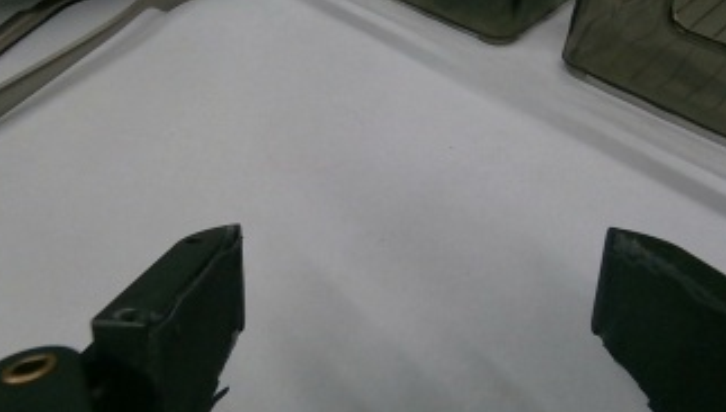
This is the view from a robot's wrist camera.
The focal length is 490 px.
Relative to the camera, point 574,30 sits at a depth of 18.8 cm.
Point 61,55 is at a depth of 24.4 cm.
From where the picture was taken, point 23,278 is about 16.0 cm away.
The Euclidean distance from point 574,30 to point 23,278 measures 21.5 cm.
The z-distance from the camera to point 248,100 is 20.9 cm.
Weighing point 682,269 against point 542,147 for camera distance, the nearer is point 682,269.
